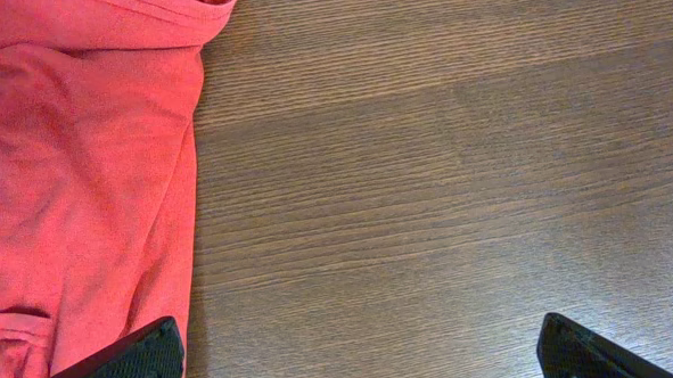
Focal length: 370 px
Which way to the cloth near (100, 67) from the tool tip, left or right? Left.
From the tips of the fingers, how far forward along the approach axis is the cloth? Roughly 5.8 inches.
The cloth - up or down from the gripper's centerline in the wrist image? Up.
